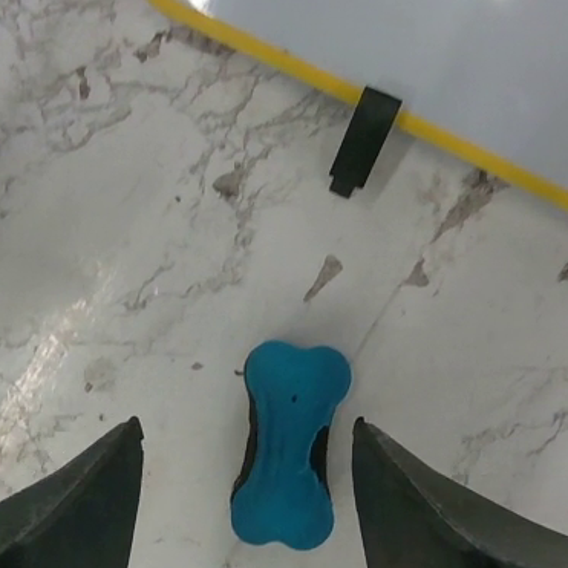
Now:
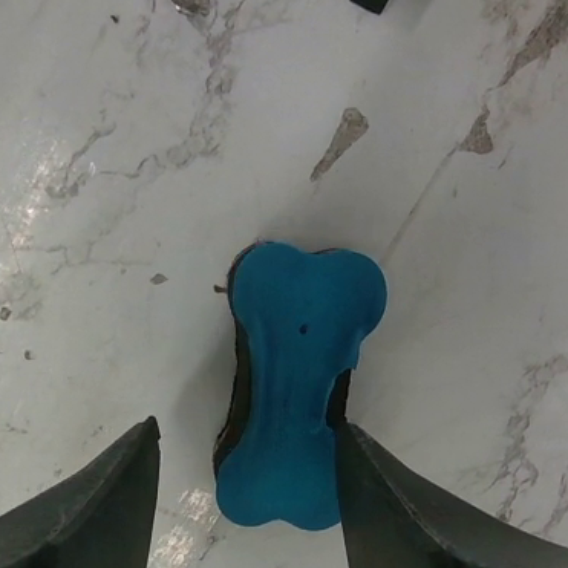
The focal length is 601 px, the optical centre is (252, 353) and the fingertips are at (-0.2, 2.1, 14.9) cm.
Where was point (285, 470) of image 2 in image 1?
[280, 502]
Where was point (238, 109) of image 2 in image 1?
[255, 255]
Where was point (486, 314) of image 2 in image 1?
[430, 397]
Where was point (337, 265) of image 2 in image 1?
[318, 356]
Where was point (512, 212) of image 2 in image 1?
[444, 325]
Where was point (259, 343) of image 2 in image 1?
[263, 408]
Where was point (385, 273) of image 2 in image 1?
[352, 363]
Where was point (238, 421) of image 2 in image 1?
[247, 467]
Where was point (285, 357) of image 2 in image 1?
[281, 418]
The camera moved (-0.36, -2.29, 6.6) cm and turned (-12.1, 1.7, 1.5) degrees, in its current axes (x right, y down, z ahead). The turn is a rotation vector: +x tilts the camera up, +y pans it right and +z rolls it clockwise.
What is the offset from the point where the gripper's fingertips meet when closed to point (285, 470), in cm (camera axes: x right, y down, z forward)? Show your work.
Same point in image 1: (280, 502)
Lens distortion: small
Corrected for the turn = (280, 502) rotated by (12.1, -1.7, -1.5) degrees = (264, 372)
Parallax in y = 372 − 470 = -98 px
Pixels from centre = 372 − 353 = 19 px
Depth = (focal length × move down − pixels from centre × move ahead) ÷ parallax = (601 × (-2.29) − 19 × 6.6) ÷ (-98) = (-1376.29 − 125.4) ÷ (-98) = -1501.69 ÷ (-98) = 15.3 cm
Right of the camera = (x − centre x) × depth ÷ focal length = (285 − 252) × 15.3 ÷ 601 = 0.8 cm
Down from the camera = (y − centre y) × depth ÷ focal length = (470 − 353) × 15.3 ÷ 601 = 3.0 cm
Offset = (right, down, depth) − fingertips = (0.8, 3.0, 15.3) − (-0.2, 2.1, 14.9) = (1.0, 0.9, 0.4) cm
Between the fingers? yes
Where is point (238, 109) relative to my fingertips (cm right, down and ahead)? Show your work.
Same point in image 1: (255, 255)
Lens distortion: small
Corrected for the turn = (255, 255) rotated by (12.1, -1.7, -1.5) degrees = (232, 118)
Parallax in y = 118 − 109 = 9 px, too small to triangulate
Depth ≈ 15.3 cm
Right of the camera = (x − centre x) × depth ÷ focal length = (238 − 252) × 15.3 ÷ 601 = -0.4 cm
Down from the camera = (y − centre y) × depth ÷ focal length = (109 − 353) × 15.3 ÷ 601 = -6.2 cm
Offset = (right, down, depth) − fingertips = (-0.4, -6.2, 15.3) − (-0.2, 2.1, 14.9) = (-0.2, -8.3, 0.4) cm
Between the fingers? no
